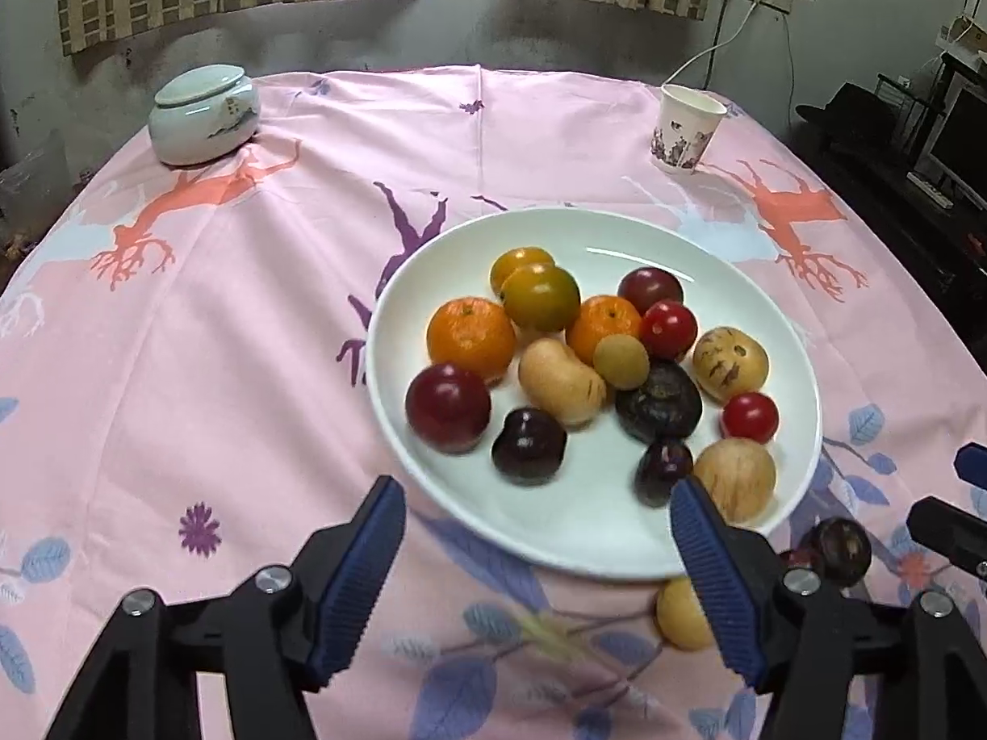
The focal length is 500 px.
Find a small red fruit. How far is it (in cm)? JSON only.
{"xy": [667, 332], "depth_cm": 25.0}
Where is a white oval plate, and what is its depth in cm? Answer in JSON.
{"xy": [587, 524], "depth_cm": 22.0}
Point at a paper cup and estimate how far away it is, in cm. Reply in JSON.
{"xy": [690, 116], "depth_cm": 43.5}
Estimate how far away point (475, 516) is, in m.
0.197
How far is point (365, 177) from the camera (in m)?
0.393
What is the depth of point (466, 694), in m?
0.165
